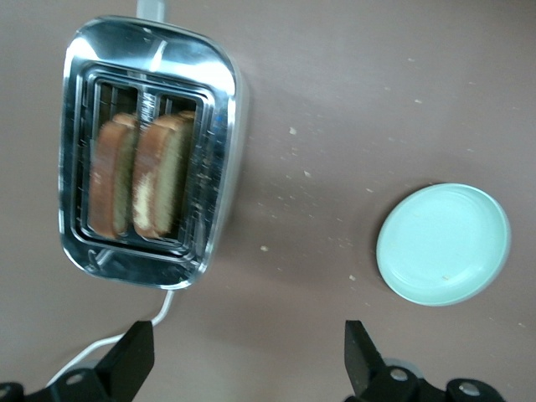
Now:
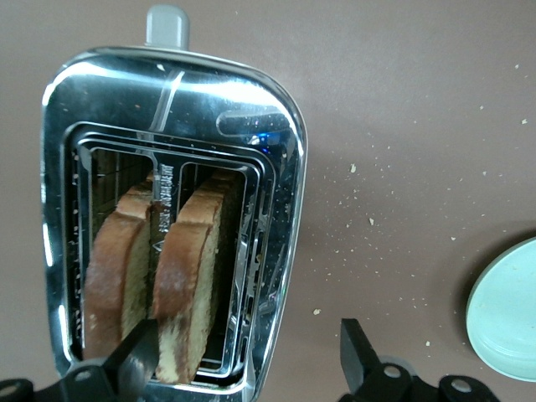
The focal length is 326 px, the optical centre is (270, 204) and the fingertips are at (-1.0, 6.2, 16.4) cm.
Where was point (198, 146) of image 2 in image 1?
[168, 83]
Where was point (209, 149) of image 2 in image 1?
[175, 85]
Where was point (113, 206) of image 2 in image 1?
[110, 120]
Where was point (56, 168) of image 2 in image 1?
[73, 92]
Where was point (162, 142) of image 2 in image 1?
[145, 79]
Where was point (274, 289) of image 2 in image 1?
[216, 183]
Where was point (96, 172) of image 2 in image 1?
[99, 100]
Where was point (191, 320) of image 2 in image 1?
[157, 180]
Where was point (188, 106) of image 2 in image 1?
[162, 56]
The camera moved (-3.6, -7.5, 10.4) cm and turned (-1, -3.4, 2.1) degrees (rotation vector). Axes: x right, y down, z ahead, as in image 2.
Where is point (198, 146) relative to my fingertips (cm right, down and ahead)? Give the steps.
Same point in image 1: (168, 83)
Lens distortion: small
Corrected for the turn = (168, 83) rotated by (1, 3.4, -2.1) degrees = (184, 82)
Shift in y = 82 − 146 = -64 px
Pixels from centre = 82 − 204 = -122 px
Depth = (focal length × move down − pixels from centre × move ahead) ÷ shift = (326 × (-7.5) − (-122) × 10.4) ÷ (-64) = (-2445 − (-1268.8)) ÷ (-64) = -1176.2 ÷ (-64) = 18.4 cm
Right of the camera = (x − centre x) × depth ÷ focal length = (198 − 270) × 18.4 ÷ 326 = -4.1 cm
Down from the camera = (y − centre y) × depth ÷ focal length = (146 − 204) × 18.4 ÷ 326 = -3.3 cm
Offset = (right, down, depth) − fingertips = (-4.1, -3.3, 18.4) − (-1.0, 6.2, 16.4) = (-3.1, -9.5, 2.0) cm
Would the fingertips close on that exact spot? no
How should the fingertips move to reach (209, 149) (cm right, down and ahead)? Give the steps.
Same point in image 1: (175, 85)
Lens distortion: small
Corrected for the turn = (175, 85) rotated by (1, 3.4, -2.1) degrees = (191, 84)
Shift in y = 84 − 149 = -65 px
Pixels from centre = 84 − 204 = -120 px
Depth = (focal length × move down − pixels from centre × move ahead) ÷ shift = (326 × (-7.5) − (-120) × 10.4) ÷ (-65) = (-2445 − (-1248)) ÷ (-65) = -1197 ÷ (-65) = 18.4 cm
Right of the camera = (x − centre x) × depth ÷ focal length = (209 − 270) × 18.4 ÷ 326 = -3.4 cm
Down from the camera = (y − centre y) × depth ÷ focal length = (149 − 204) × 18.4 ÷ 326 = -3.1 cm
Offset = (right, down, depth) − fingertips = (-3.4, -3.1, 18.4) − (-1.0, 6.2, 16.4) = (-2.4, -9.3, 2.0) cm
Would the fingertips close on that exact spot? no
